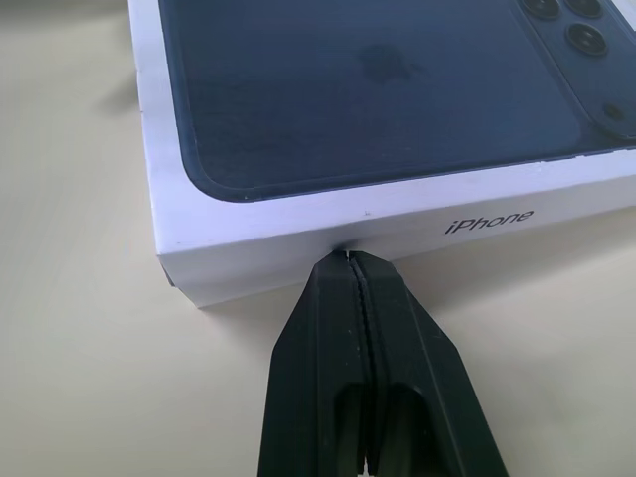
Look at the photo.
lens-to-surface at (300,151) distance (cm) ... 9.3
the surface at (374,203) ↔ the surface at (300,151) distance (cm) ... 2.1
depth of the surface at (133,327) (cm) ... 11.7
